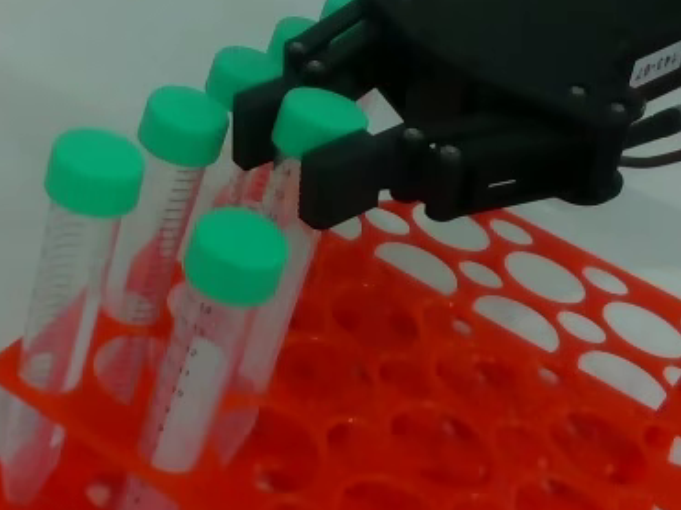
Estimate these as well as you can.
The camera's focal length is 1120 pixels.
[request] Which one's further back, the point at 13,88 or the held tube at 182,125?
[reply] I think the point at 13,88.
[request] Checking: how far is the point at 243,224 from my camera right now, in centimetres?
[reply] The depth is 23.6 cm.
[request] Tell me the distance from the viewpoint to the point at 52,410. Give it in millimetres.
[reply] It's 266 mm away.
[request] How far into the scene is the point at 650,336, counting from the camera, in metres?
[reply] It's roughly 0.467 m from the lens.
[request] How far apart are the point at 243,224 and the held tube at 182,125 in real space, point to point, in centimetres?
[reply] Close to 3.2 cm.
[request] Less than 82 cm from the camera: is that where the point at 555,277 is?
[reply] Yes.
